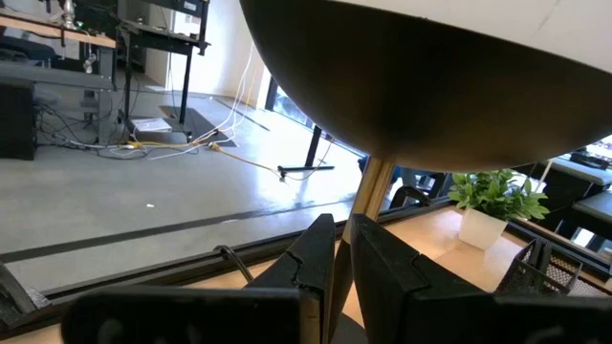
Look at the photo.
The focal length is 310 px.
**Question:** How far back from the point at column 62, row 180 is the point at column 192, row 102 along the optical axis?
(A) 2.50m (B) 5.45m
**Answer:** (A)

**Question:** What distance separates the point at column 192, row 102 from the point at column 203, row 212?
(A) 4.86m (B) 1.74m (C) 2.91m (D) 1.04m
**Answer:** (C)

**Question:** As seen in the photo, which lies farther from the camera: the point at column 98, row 163 or the point at column 232, row 52?
(A) the point at column 98, row 163 (B) the point at column 232, row 52
**Answer:** (B)

